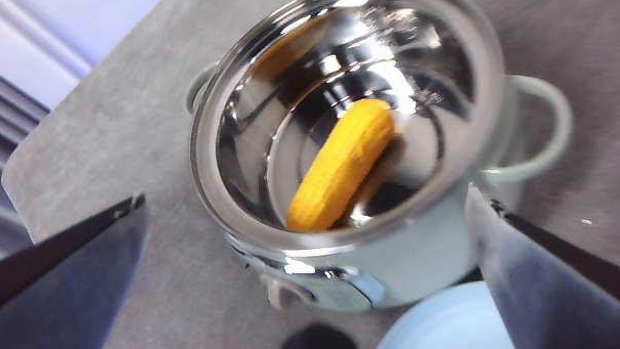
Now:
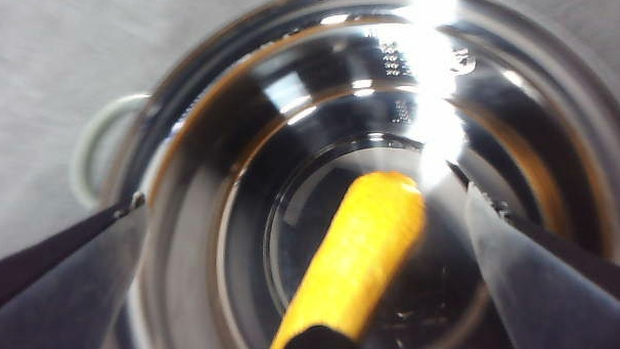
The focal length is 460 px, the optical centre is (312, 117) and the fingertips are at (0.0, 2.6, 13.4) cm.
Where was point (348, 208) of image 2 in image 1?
[343, 119]
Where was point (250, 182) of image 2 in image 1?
[297, 116]
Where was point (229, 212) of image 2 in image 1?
[282, 129]
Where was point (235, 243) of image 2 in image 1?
[285, 151]
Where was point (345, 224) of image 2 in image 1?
[340, 127]
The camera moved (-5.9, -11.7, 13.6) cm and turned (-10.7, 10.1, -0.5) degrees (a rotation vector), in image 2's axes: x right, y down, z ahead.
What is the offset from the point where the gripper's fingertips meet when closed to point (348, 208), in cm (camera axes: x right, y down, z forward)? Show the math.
Same point in image 1: (343, 119)
Lens distortion: small
Corrected for the turn = (343, 119) rotated by (10.7, -10.1, 0.5) degrees = (262, 32)
Disparity in y = 32 - 208 = -176 px
Pixels from centre = 32 - 117 = -85 px
Depth = (focal length × move down - pixels from centre × move ahead) / disparity = (460 × (-11.7) - (-85) × 13.6) / (-176) = (-5382 - (-1156)) / (-176) = -4226 / (-176) = 24.0 cm
Right of the camera = (x - centre x) × depth / focal length = (348 - 312) × 24.0 / 460 = 1.9 cm
Down from the camera = (y - centre y) × depth / focal length = (208 - 117) × 24.0 / 460 = 4.7 cm
From the fingertips = (right, down, depth) - fingertips = (1.9, 4.7, 24.0) - (0.0, 2.6, 13.4) = (1.9, 2.1, 10.6) cm
Between the fingers? no
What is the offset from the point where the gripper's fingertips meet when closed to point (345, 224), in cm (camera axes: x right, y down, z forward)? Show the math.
Same point in image 1: (340, 127)
Lens distortion: small
Corrected for the turn = (340, 127) rotated by (10.7, -10.1, 0.5) degrees = (259, 40)
Disparity in y = 40 - 224 = -184 px
Pixels from centre = 40 - 117 = -77 px
Depth = (focal length × move down - pixels from centre × move ahead) / disparity = (460 × (-11.7) - (-77) × 13.6) / (-184) = (-5382 - (-1047.2)) / (-184) = -4334.8 / (-184) = 23.6 cm
Right of the camera = (x - centre x) × depth / focal length = (345 - 312) × 23.6 / 460 = 1.7 cm
Down from the camera = (y - centre y) × depth / focal length = (224 - 117) × 23.6 / 460 = 5.5 cm
From the fingertips = (right, down, depth) - fingertips = (1.7, 5.5, 23.6) - (0.0, 2.6, 13.4) = (1.7, 2.9, 10.2) cm
Between the fingers? no
